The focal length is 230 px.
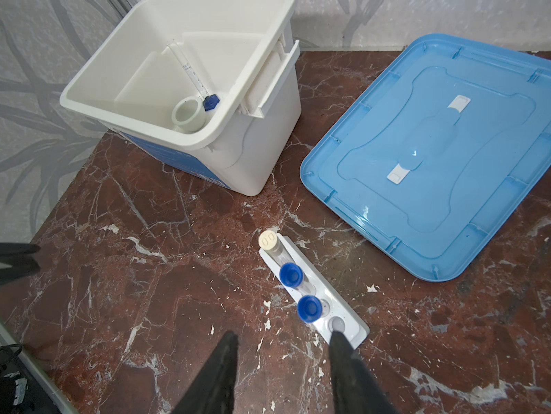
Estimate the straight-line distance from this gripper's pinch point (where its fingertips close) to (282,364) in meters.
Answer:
0.236

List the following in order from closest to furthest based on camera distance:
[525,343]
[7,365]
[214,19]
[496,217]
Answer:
1. [525,343]
2. [496,217]
3. [214,19]
4. [7,365]

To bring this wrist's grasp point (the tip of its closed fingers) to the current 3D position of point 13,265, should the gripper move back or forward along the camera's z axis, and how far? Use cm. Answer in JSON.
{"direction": "forward", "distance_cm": 7.4}

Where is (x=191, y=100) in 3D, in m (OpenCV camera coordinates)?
(-0.175, -0.207, 0.488)

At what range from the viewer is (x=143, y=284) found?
0.399 m

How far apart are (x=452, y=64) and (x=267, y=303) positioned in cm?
44.9

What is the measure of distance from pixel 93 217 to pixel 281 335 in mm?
467

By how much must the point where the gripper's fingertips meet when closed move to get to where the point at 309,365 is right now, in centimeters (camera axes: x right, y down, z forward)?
(4.1, 12.8, 18.5)

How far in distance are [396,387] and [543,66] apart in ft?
1.442

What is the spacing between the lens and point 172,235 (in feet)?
1.379

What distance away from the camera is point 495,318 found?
0.243 metres

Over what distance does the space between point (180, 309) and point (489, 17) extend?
0.646 meters

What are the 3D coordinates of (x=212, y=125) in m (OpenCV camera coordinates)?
(-0.062, -0.075, 0.232)

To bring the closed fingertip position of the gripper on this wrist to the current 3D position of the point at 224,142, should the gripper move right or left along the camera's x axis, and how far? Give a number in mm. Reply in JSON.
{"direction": "left", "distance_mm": 58}

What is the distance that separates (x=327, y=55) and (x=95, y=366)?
0.658m

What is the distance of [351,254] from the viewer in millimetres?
313

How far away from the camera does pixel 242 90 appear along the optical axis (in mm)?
243

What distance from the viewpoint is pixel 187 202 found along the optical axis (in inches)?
17.28

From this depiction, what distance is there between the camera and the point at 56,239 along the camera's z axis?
1.689 feet

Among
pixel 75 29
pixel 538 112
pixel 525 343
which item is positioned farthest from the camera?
pixel 75 29

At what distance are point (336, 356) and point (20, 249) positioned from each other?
8.55 inches

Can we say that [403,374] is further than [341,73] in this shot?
No

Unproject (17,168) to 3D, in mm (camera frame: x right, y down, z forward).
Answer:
(-604, -84, 557)

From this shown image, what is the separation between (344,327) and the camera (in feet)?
0.792

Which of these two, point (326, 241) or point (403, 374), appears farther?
point (326, 241)

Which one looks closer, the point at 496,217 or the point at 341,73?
the point at 496,217

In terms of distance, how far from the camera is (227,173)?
0.318m
